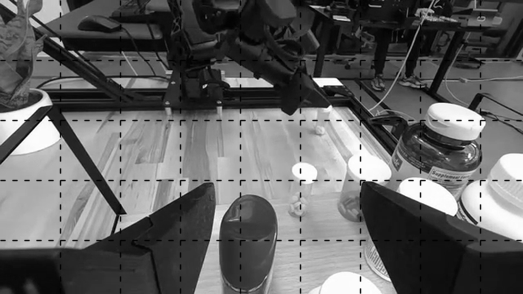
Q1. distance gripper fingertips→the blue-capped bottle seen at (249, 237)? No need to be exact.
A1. 0.08 meters

